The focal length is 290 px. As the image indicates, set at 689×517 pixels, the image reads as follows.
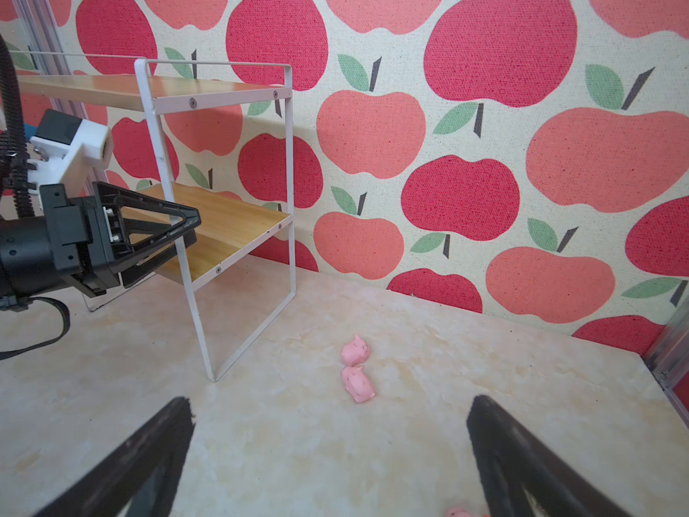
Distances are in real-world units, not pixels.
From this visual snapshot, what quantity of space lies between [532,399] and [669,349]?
26.8 cm

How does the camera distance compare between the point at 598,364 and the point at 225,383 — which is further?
the point at 598,364

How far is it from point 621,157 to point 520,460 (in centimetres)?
51.4

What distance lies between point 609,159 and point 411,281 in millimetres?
343

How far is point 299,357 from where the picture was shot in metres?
0.444

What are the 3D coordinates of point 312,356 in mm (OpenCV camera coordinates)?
(-50, 140, 449)

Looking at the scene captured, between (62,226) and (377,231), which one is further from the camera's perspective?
(377,231)

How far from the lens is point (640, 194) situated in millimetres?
429

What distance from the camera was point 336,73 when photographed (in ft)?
1.515

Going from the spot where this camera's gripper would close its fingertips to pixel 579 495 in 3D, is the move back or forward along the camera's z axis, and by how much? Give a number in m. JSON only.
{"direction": "back", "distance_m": 0.033}

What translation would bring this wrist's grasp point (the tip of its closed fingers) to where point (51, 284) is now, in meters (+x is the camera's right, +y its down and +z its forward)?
(-0.219, -0.027, 0.115)

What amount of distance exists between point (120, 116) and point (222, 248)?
1.631 ft

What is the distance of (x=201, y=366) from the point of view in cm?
41.8

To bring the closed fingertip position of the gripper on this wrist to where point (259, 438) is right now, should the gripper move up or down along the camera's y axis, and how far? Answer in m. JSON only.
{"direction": "down", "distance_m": 0.154}

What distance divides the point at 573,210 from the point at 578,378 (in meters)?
0.236

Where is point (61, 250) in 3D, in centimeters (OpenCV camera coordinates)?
(-19.6, -0.5, 19.0)

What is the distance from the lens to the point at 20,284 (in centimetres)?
19.8

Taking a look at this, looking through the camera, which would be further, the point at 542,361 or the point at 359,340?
the point at 542,361

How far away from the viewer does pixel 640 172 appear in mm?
417

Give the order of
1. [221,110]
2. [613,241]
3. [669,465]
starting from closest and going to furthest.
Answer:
[669,465] < [613,241] < [221,110]

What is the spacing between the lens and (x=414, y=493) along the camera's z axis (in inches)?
12.59

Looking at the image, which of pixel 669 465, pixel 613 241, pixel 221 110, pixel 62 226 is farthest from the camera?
pixel 221 110

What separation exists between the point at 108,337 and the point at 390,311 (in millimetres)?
470

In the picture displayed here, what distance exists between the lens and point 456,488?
0.327 m

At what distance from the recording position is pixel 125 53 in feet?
1.752

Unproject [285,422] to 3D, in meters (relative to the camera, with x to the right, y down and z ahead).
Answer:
(-0.074, 0.191, 0.366)

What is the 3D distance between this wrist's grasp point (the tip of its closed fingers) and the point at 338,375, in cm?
34.8
